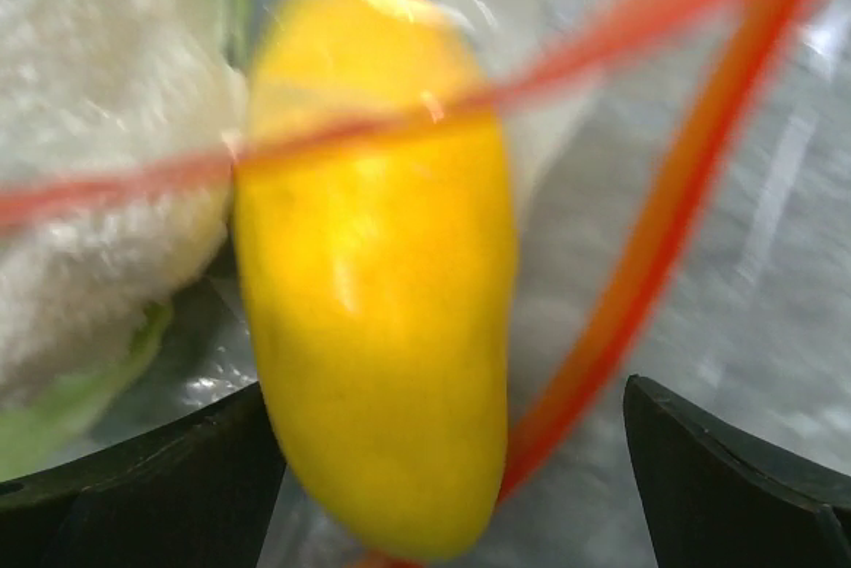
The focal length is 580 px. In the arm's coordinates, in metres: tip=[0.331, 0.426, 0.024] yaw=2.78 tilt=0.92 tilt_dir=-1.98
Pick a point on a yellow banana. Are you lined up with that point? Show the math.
Yellow banana: pixel (372, 265)
Where the gripper would land if lowered vertically: (457, 390)
Error right in the image ≈ -0.016 m
Error up in the image ≈ 0.025 m
Image right, in the arm's axes = (cos(yaw), sin(yaw)) = (cos(2.78), sin(2.78)) = (-0.935, 0.354)
Image up, in the arm's axes = (-sin(yaw), cos(yaw)) = (-0.354, -0.935)
Move = error right * image right + error up * image up = -0.016 * (-0.935, 0.354) + 0.025 * (-0.354, -0.935) = (0.006, -0.029) m
Goal = tip + move = (0.331, 0.426) + (0.006, -0.029) = (0.337, 0.397) m
Distance to move = sqrt(0.006^2 + (-0.029)^2) = 0.030 m
Lined up (within 0.02 m)? 0.030 >= 0.02, so no
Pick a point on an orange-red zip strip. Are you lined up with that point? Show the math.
Orange-red zip strip: pixel (642, 265)
Where the gripper would land if lowered vertically: (457, 390)
Error right in the image ≈ 0.052 m
Error up in the image ≈ 0.035 m
Image right, in the arm's axes = (cos(yaw), sin(yaw)) = (cos(2.78), sin(2.78)) = (-0.935, 0.354)
Image up, in the arm's axes = (-sin(yaw), cos(yaw)) = (-0.354, -0.935)
Move = error right * image right + error up * image up = 0.052 * (-0.935, 0.354) + 0.035 * (-0.354, -0.935) = (-0.061, -0.014) m
Goal = tip + move = (0.331, 0.426) + (-0.061, -0.014) = (0.270, 0.412) m
Distance to move = sqrt((-0.061)^2 + (-0.014)^2) = 0.063 m
Lined up (within 0.02 m)? 0.063 >= 0.02, so no
